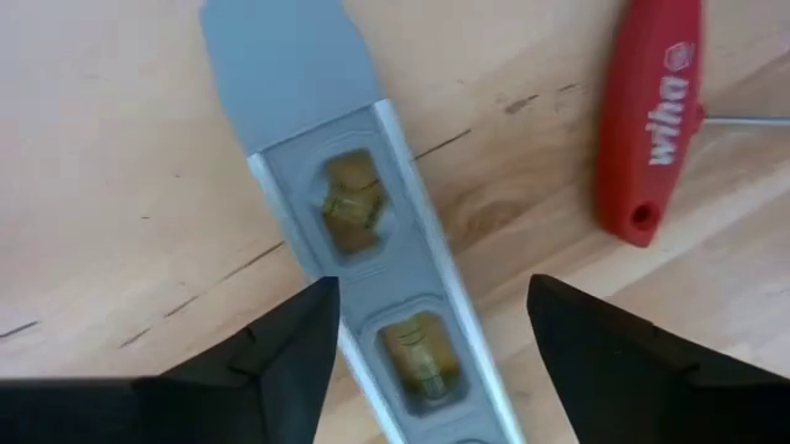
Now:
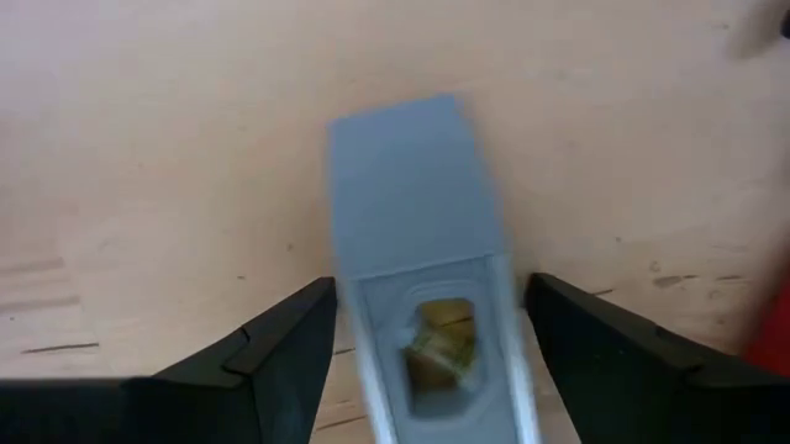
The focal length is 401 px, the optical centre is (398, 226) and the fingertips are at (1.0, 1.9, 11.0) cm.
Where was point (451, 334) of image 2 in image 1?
[362, 199]
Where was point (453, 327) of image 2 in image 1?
[365, 191]
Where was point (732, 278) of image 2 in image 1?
[568, 87]
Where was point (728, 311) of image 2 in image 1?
[576, 117]
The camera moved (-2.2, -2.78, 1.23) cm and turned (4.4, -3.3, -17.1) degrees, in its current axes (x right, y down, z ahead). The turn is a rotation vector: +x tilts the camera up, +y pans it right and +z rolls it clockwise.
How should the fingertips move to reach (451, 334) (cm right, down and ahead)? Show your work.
In image 1: (362, 199)
Lens distortion: small
Without the rotation = (362, 199) rotated by (-4.4, 3.3, 17.1) degrees = (390, 224)
Parallax in y = 224 - 334 = -110 px
Pixels from centre = 224 - 226 = -2 px
Depth = (focal length * move down - pixels from centre * move ahead) / parallax = (401 * (-2.78) - (-2) * 1.23) / (-110) = (-1114.78 - (-2.46)) / (-110) = -1112.32 / (-110) = 10.1 cm
Right of the camera = (x - centre x) * depth / focal length = (451 - 398) * 10.1 / 401 = 1.3 cm
Down from the camera = (y - centre y) * depth / focal length = (334 - 226) * 10.1 / 401 = 2.7 cm
Offset = (right, down, depth) - fingertips = (1.3, 2.7, 10.1) - (1.0, 1.9, 11.0) = (0.3, 0.8, -0.9) cm
Between the fingers? yes
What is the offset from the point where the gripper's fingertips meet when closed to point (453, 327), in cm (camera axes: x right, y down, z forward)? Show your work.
In image 1: (365, 191)
Lens distortion: small
Without the rotation = (365, 191) rotated by (-4.4, 3.3, 17.1) degrees = (395, 217)
Parallax in y = 217 - 327 = -110 px
Pixels from centre = 217 - 226 = -9 px
Depth = (focal length * move down - pixels from centre * move ahead) / parallax = (401 * (-2.78) - (-9) * 1.23) / (-110) = (-1114.78 - (-11.07)) / (-110) = -1103.71 / (-110) = 10.0 cm
Right of the camera = (x - centre x) * depth / focal length = (453 - 398) * 10.0 / 401 = 1.4 cm
Down from the camera = (y - centre y) * depth / focal length = (327 - 226) * 10.0 / 401 = 2.5 cm
Offset = (right, down, depth) - fingertips = (1.4, 2.5, 10.0) - (1.0, 1.9, 11.0) = (0.4, 0.6, -1.0) cm
Between the fingers? yes
